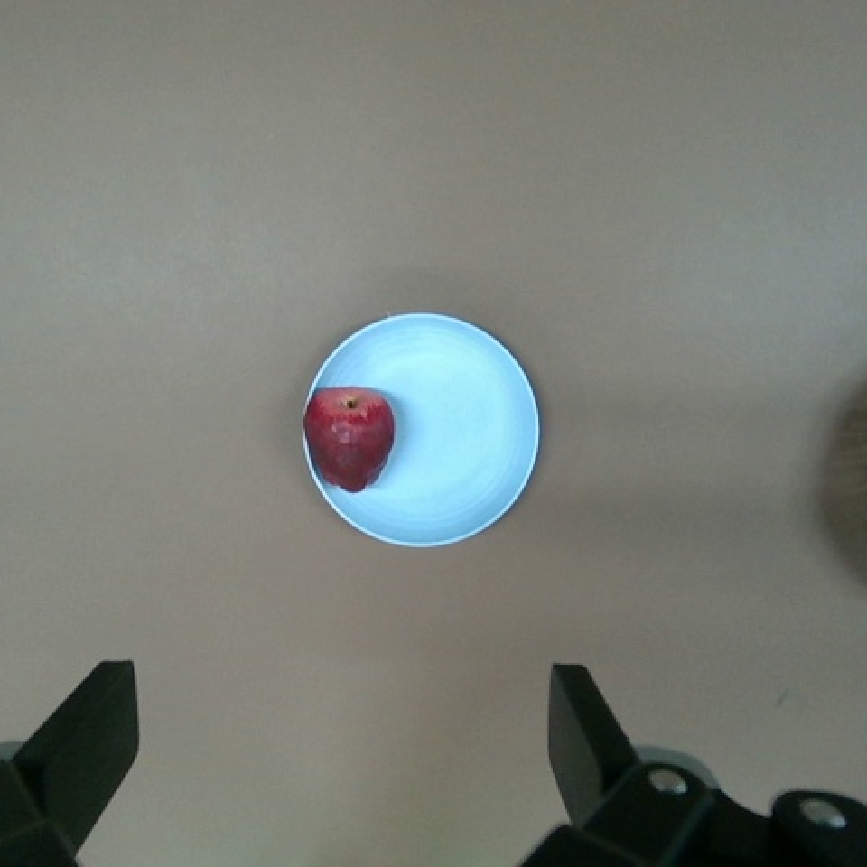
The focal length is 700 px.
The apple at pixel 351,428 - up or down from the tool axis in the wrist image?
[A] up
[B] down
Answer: A
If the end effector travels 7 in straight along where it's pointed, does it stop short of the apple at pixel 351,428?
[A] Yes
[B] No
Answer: A
